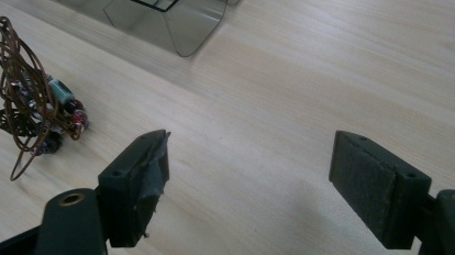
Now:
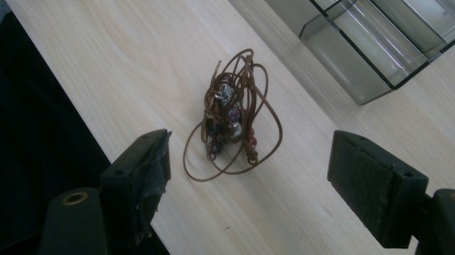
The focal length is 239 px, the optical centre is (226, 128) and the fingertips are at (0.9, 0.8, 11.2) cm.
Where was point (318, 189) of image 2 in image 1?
[173, 147]
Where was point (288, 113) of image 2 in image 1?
[125, 91]
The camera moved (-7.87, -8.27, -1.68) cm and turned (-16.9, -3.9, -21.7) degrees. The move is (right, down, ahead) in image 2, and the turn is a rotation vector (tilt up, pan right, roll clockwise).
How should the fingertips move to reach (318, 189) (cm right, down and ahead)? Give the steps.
Match in image 1: (173, 147)
Lens distortion: small
Corrected for the turn = (173, 147) rotated by (16.9, 3.9, 21.7) degrees = (198, 59)
Parallax in y = 59 − 189 = -130 px
Pixels from centre = 59 − 128 = -69 px
Depth = (focal length × move down − pixels from centre × move ahead) ÷ parallax = (239 × (-8.27) − (-69) × (-1.68)) ÷ (-130) = (-1976.53 − 115.92) ÷ (-130) = -2092.45 ÷ (-130) = 16.1 cm
Right of the camera = (x − centre x) × depth ÷ focal length = (318 − 226) × 16.1 ÷ 239 = 6.2 cm
Down from the camera = (y − centre y) × depth ÷ focal length = (189 − 128) × 16.1 ÷ 239 = 4.1 cm
From the fingertips = (right, down, depth) − fingertips = (6.2, 4.1, 16.1) − (0.9, 0.8, 11.2) = (5.3, 3.3, 4.9) cm
Would the fingertips close on that exact spot? no
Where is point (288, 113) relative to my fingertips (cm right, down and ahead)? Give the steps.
Match in image 1: (125, 91)
Lens distortion: small
Corrected for the turn = (125, 91) rotated by (16.9, 3.9, 21.7) degrees = (169, -20)
Parallax in y = -20 − 113 = -133 px
Pixels from centre = -20 − 128 = -148 px
Depth = (focal length × move down − pixels from centre × move ahead) ÷ parallax = (239 × (-8.27) − (-148) × (-1.68)) ÷ (-133) = (-1976.53 − 248.64) ÷ (-133) = -2225.17 ÷ (-133) = 16.7 cm
Right of the camera = (x − centre x) × depth ÷ focal length = (288 − 226) × 16.7 ÷ 239 = 4.3 cm
Down from the camera = (y − centre y) × depth ÷ focal length = (113 − 128) × 16.7 ÷ 239 = -1.0 cm
From the fingertips = (right, down, depth) − fingertips = (4.3, -1.0, 16.7) − (0.9, 0.8, 11.2) = (3.4, -1.8, 5.5) cm
Would the fingertips close on that exact spot? no
